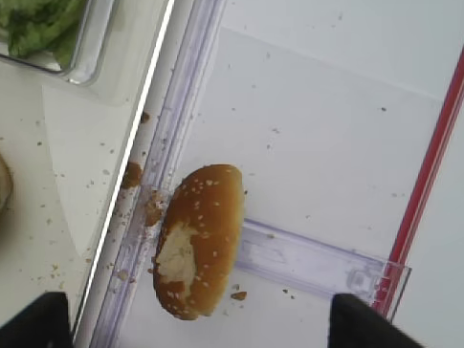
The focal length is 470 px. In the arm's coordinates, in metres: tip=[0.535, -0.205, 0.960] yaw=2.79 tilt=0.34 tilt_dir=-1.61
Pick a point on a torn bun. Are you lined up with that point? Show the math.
Torn bun: pixel (195, 240)
Going straight down, the gripper lands at: (222, 255)
Offset right in the picture: about -0.013 m
Offset up in the picture: about 0.007 m
Picture right, in the arm's axes = (cos(yaw), sin(yaw)) = (cos(2.79), sin(2.79)) = (-0.939, 0.344)
Picture up, in the arm's axes = (-sin(yaw), cos(yaw)) = (-0.344, -0.939)
Move = offset right * picture right + offset up * picture up = -0.013 * (-0.939, 0.344) + 0.007 * (-0.344, -0.939) = (0.010, -0.011) m
New position = tip + move = (0.535, -0.205) + (0.010, -0.011) = (0.545, -0.216) m
Length of the move = sqrt(0.010^2 + (-0.011)^2) = 0.015 m
Lined up (within 0.02 m)? 0.015 < 0.02, so yes
